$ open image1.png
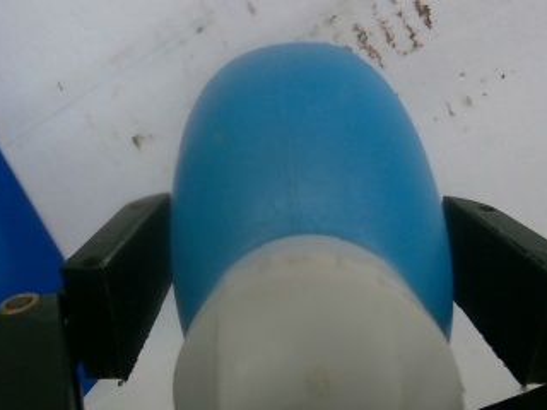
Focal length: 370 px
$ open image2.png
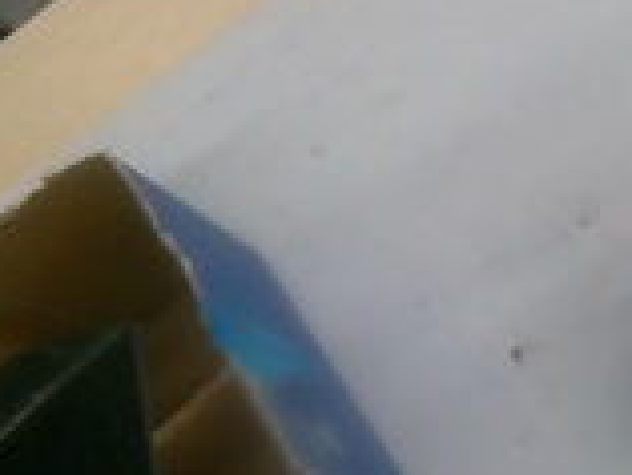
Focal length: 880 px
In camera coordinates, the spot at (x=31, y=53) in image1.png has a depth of 22 cm.
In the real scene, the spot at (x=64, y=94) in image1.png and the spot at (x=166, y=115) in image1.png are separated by 7 cm, point to point.
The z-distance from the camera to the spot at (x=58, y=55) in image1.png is 22 cm.
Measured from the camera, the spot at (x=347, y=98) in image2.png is 49 cm away.
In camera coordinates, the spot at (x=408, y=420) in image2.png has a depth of 44 cm.
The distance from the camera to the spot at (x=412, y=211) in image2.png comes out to 47 cm.
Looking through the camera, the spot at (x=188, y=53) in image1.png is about 22 cm away.
